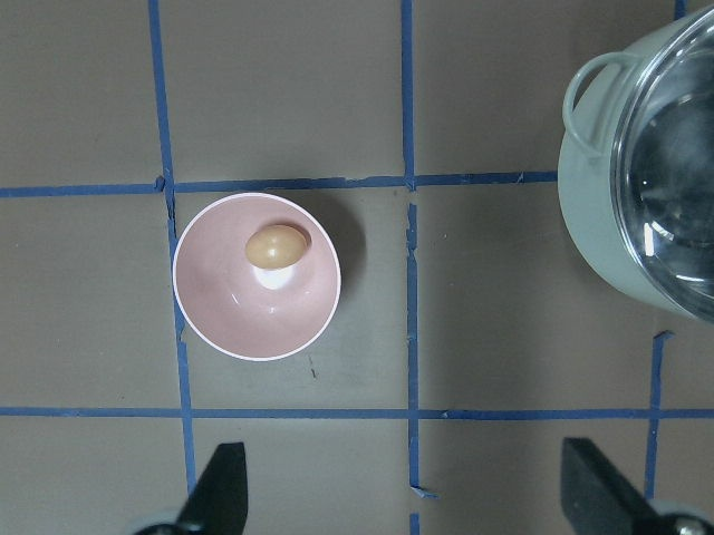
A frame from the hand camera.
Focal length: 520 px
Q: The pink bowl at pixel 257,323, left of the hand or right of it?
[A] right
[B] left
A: B
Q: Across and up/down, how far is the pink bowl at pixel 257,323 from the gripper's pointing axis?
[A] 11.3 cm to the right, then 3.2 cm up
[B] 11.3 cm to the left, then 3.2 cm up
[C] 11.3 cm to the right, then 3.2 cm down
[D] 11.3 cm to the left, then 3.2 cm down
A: D
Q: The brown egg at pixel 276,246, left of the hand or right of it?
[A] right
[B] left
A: B
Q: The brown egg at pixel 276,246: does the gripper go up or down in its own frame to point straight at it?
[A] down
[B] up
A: B
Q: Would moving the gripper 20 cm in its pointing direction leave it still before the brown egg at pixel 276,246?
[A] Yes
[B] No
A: A
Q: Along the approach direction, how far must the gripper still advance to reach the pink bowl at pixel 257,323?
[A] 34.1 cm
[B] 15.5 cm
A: A
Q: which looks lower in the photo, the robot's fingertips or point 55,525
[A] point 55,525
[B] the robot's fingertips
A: A
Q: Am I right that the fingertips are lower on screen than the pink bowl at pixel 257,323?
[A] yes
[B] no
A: A
